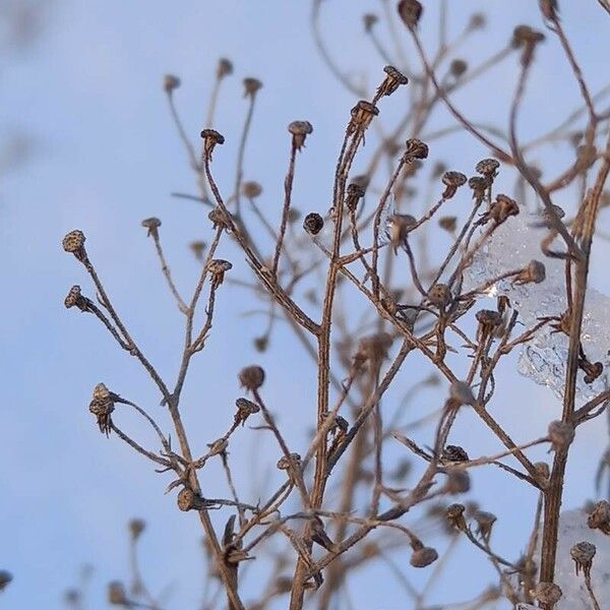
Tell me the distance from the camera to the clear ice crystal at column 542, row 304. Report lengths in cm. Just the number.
33.5
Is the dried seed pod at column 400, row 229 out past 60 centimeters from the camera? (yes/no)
no
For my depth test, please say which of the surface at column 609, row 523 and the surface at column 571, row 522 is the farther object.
surface at column 571, row 522
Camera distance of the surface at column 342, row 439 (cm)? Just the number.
31.6
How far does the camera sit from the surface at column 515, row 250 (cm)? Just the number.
34.9
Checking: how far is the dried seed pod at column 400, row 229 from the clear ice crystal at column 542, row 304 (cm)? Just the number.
5.8
